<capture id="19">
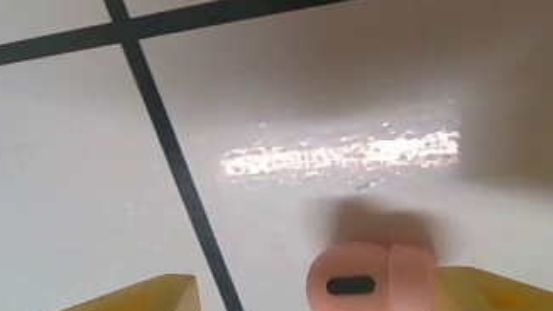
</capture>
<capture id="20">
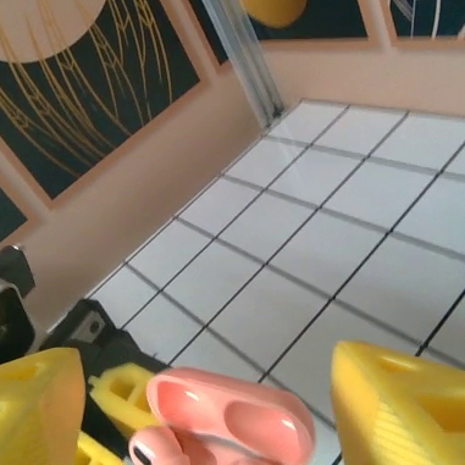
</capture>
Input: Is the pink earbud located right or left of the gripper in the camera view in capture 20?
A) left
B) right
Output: A) left
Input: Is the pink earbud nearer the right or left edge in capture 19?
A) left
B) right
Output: B) right
